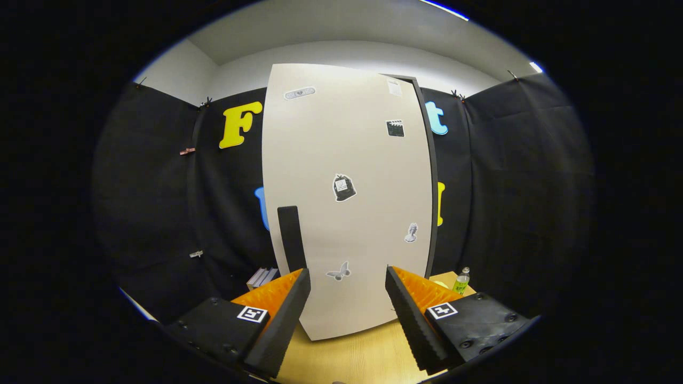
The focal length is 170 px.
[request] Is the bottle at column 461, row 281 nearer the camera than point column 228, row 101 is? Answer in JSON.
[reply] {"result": true}
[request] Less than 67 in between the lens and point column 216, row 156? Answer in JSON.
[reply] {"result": true}
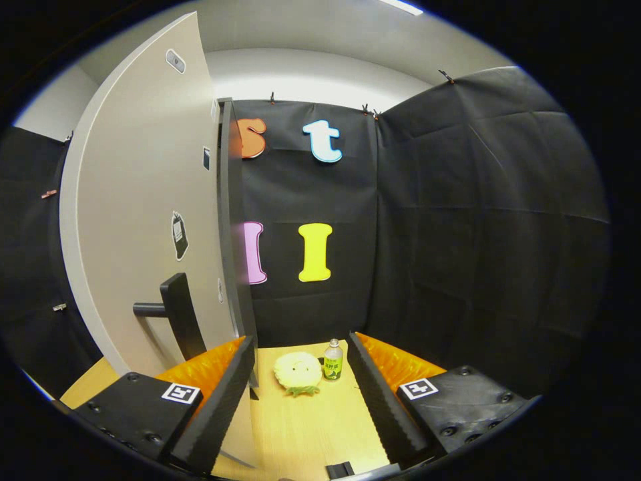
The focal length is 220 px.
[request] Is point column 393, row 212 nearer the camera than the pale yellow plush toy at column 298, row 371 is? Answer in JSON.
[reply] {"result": false}
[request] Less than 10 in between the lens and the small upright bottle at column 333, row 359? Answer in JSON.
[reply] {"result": false}
